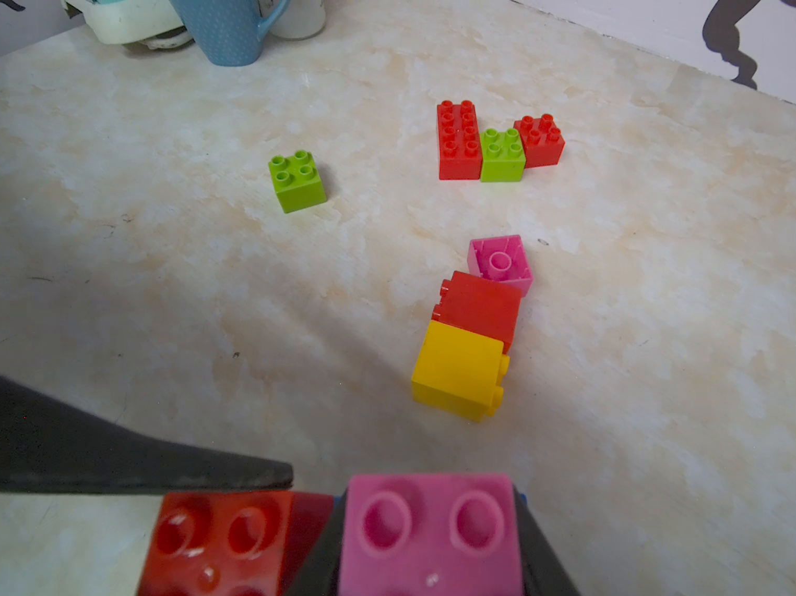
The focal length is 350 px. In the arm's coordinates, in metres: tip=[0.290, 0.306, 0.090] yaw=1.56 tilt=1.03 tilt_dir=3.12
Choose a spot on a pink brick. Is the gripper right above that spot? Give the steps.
Pink brick: pixel (432, 546)
Going straight down, the gripper lands at: (433, 501)
Offset right in the picture ≈ -0.001 m
Offset up in the picture ≈ -0.010 m
Picture right, in the arm's axes = (cos(yaw), sin(yaw)) = (cos(1.56), sin(1.56)) = (0.011, 1.000)
Picture up, in the arm's axes = (-sin(yaw), cos(yaw)) = (-1.000, 0.011)
Move = offset right × picture right + offset up × picture up = -0.001 × (0.011, 1.000) + (-0.010) × (-1.000, 0.011) = (0.010, -0.001) m
New position = tip + move = (0.290, 0.306) + (0.010, -0.001) = (0.300, 0.305) m
Distance to move = √(0.010² + (-0.001)²) = 0.010 m
Lined up (within 0.02 m)? 0.010 < 0.02, so yes
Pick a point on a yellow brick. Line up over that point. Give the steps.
Yellow brick: pixel (455, 368)
Going straight down, the gripper lands at: (433, 501)
Offset right in the picture ≈ 0.011 m
Offset up in the picture ≈ 0.057 m
Picture right, in the arm's axes = (cos(yaw), sin(yaw)) = (cos(1.56), sin(1.56)) = (0.011, 1.000)
Picture up, in the arm's axes = (-sin(yaw), cos(yaw)) = (-1.000, 0.011)
Move = offset right × picture right + offset up × picture up = 0.011 × (0.011, 1.000) + 0.057 × (-1.000, 0.011) = (-0.057, 0.012) m
New position = tip + move = (0.290, 0.306) + (-0.057, 0.012) = (0.233, 0.318) m
Distance to move = √((-0.057)² + 0.012²) = 0.058 m
Lined up before moving (within 0.02 m)? 0.058 ≥ 0.02, so no
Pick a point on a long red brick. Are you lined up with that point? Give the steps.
Long red brick: pixel (455, 142)
Going straight down, the gripper lands at: (433, 501)
Offset right in the picture ≈ 0.017 m
Offset up in the picture ≈ 0.233 m
Picture right, in the arm's axes = (cos(yaw), sin(yaw)) = (cos(1.56), sin(1.56)) = (0.011, 1.000)
Picture up, in the arm's axes = (-sin(yaw), cos(yaw)) = (-1.000, 0.011)
Move = offset right × picture right + offset up × picture up = 0.017 × (0.011, 1.000) + 0.233 × (-1.000, 0.011) = (-0.233, 0.020) m
New position = tip + move = (0.290, 0.306) + (-0.233, 0.020) = (0.057, 0.326) m
Distance to move = √((-0.233)² + 0.020²) = 0.234 m
Lined up (within 0.02 m)? 0.234 ≥ 0.02, so no
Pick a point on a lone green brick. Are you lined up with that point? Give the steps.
Lone green brick: pixel (296, 181)
Going straight down, the gripper lands at: (433, 501)
Offset right in the picture ≈ -0.095 m
Offset up in the picture ≈ 0.187 m
Picture right, in the arm's axes = (cos(yaw), sin(yaw)) = (cos(1.56), sin(1.56)) = (0.011, 1.000)
Picture up, in the arm's axes = (-sin(yaw), cos(yaw)) = (-1.000, 0.011)
Move = offset right × picture right + offset up × picture up = -0.095 × (0.011, 1.000) + 0.187 × (-1.000, 0.011) = (-0.188, -0.093) m
New position = tip + move = (0.290, 0.306) + (-0.188, -0.093) = (0.102, 0.213) m
Distance to move = √((-0.188)² + (-0.093)²) = 0.210 m
Lined up (within 0.02 m)? 0.210 ≥ 0.02, so no
